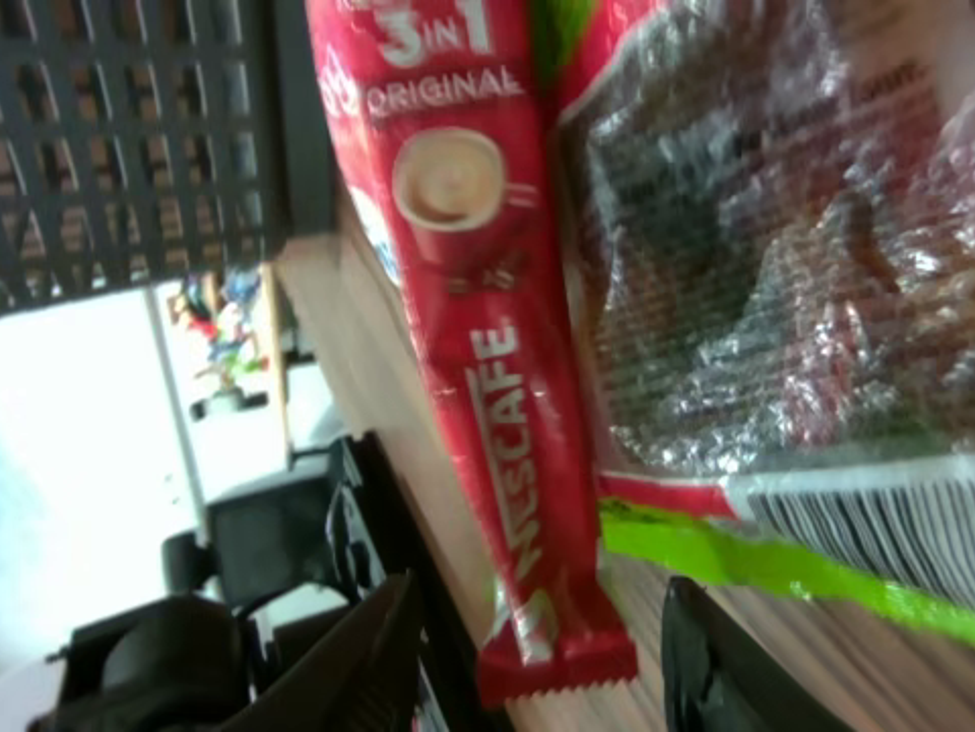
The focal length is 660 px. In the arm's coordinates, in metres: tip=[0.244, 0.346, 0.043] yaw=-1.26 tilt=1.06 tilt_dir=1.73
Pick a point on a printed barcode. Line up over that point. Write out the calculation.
Printed barcode: at (919, 531)
Where the gripper would land: (719, 541)
Error right in the picture ≈ 0.034 m
Error up in the picture ≈ 0.020 m
Picture right, in the arm's axes = (cos(yaw), sin(yaw)) = (cos(-1.26), sin(-1.26)) = (0.306, -0.952)
Picture up, in the arm's axes = (-sin(yaw), cos(yaw)) = (0.952, 0.306)
Move = error right × picture right + error up × picture up = 0.034 × (0.306, -0.952) + 0.020 × (0.952, 0.306) = (0.029, -0.026) m
Goal = tip + move = (0.244, 0.346) + (0.029, -0.026) = (0.273, 0.320) m
Distance to move = √(0.029² + (-0.026)²) = 0.039 m
Lined up already (within 0.02 m)? 0.039 ≥ 0.02, so no
